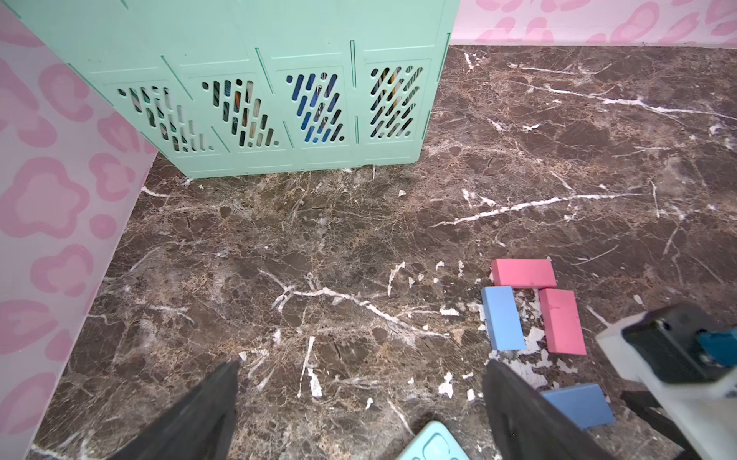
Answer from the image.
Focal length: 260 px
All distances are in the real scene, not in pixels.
The distance separating pixel (509,130) and pixel (573,31) is roughly twenty-five centimetres.
The camera sees pixel (137,31) at a depth of twenty centimetres.
Pixel (509,130) is at a depth of thirty-eight centimetres.
